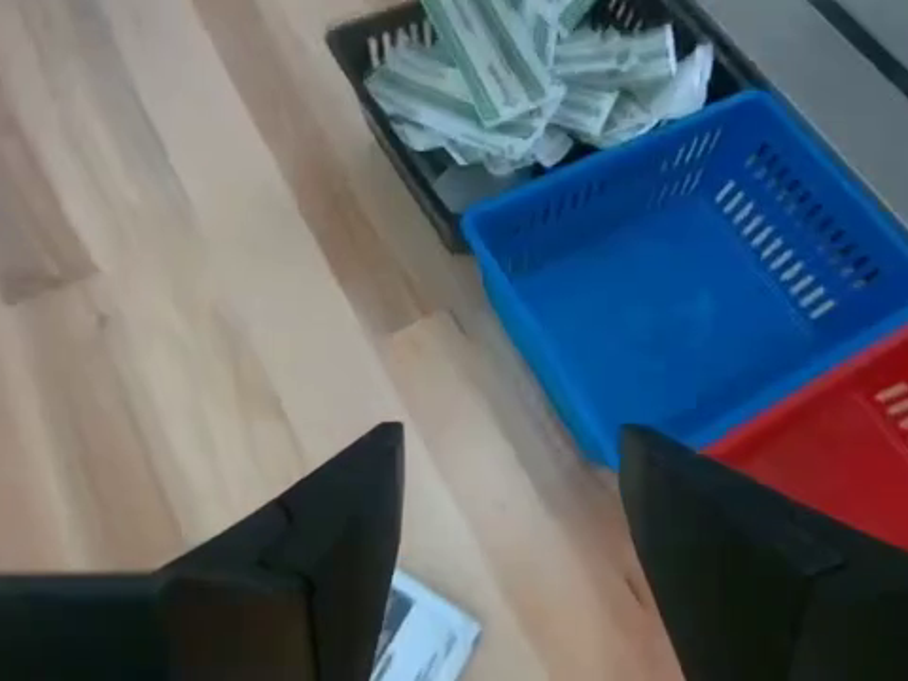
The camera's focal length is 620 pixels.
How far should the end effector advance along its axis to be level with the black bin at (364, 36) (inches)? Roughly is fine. around 8 inches
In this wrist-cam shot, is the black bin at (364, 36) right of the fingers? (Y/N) N
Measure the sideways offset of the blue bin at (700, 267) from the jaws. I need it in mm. right by 105 millimeters
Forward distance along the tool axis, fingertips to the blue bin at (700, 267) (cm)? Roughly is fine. around 19 centimeters
